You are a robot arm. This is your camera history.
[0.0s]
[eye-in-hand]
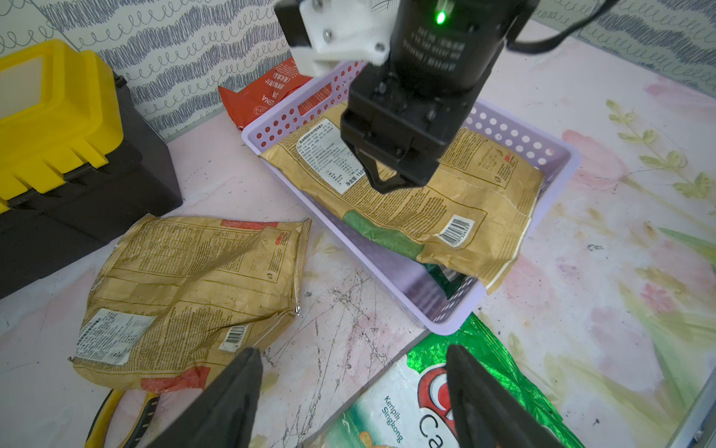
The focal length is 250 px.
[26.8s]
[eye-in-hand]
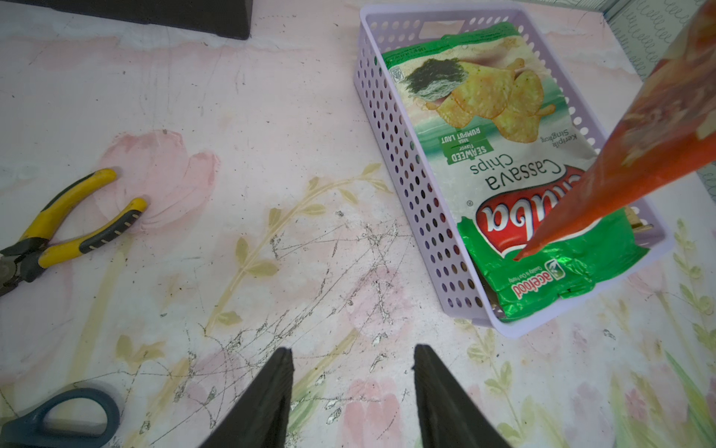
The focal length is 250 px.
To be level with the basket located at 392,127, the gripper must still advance 22.9 centimetres.
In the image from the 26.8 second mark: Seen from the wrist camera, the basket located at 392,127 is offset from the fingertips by 4.2 centimetres to the right.
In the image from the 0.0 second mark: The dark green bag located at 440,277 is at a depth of 31.2 centimetres.
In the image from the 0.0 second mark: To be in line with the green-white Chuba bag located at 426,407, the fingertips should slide 7.3 centimetres to the right.
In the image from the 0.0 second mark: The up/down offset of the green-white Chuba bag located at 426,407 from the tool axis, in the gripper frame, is 18.8 centimetres down.
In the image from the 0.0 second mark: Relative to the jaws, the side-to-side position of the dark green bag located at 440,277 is 10.8 centimetres to the right.
